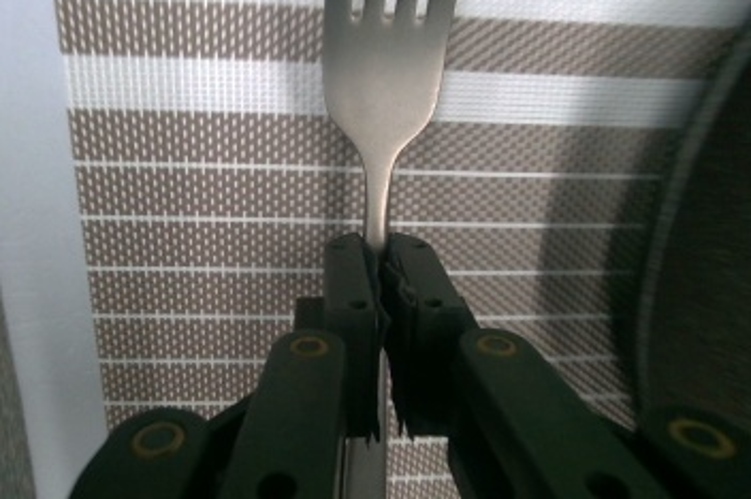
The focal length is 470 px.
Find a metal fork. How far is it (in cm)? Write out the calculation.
Position in the image: (385, 84)
Opposite edges: (381, 248), (390, 16)
Size in the image = sqrt((390 - 381)^2 + (248 - 16)^2) = 232 px
Real size ≈ 4.5 cm
Distance = focal length * real size / size in the image = 470 * 4.5 / 232 = 9.1 cm
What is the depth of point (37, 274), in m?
0.115
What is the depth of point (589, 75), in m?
0.108
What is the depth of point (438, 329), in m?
0.074
